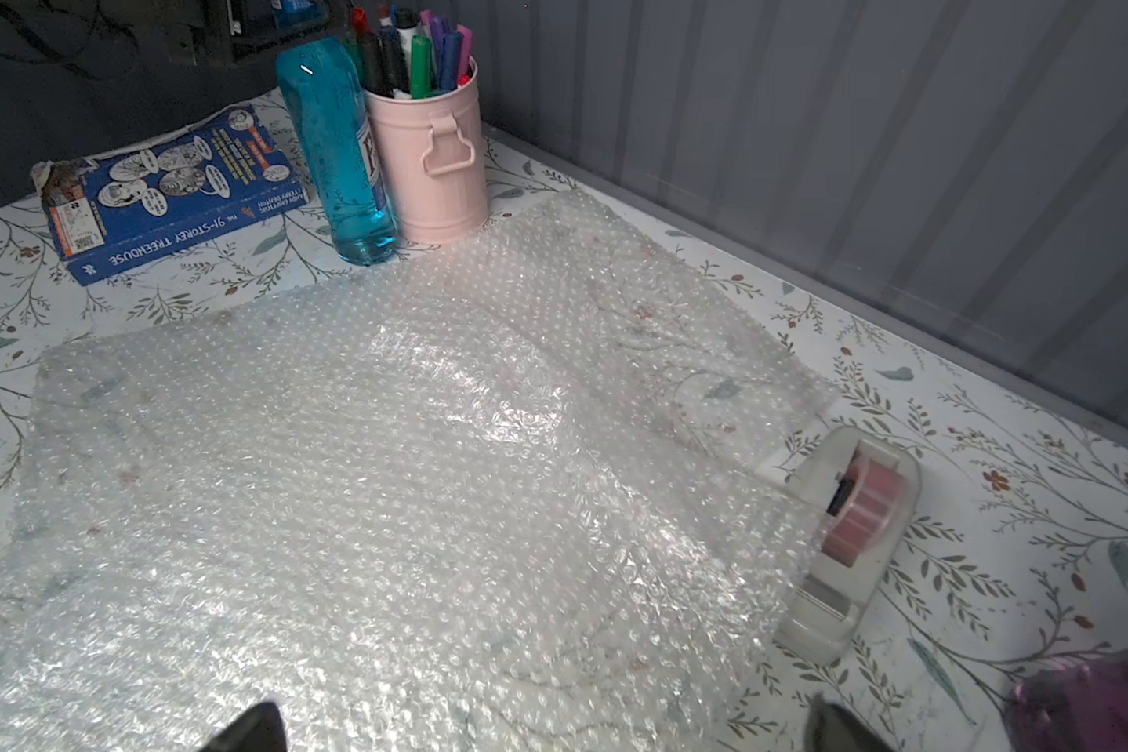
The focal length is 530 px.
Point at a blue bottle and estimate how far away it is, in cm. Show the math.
Position in the image: (317, 72)
Endpoints: (308, 164), (374, 141)
Apparent size = sqrt((374 - 308)^2 + (164 - 141)^2) = 70 px
Physical size: about 4.9 cm
Depth = focal length * physical size / apparent size = 530 * 4.9 / 70 = 37.1 cm
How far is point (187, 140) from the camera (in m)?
0.485
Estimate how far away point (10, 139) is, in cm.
49.6
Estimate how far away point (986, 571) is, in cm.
31.4
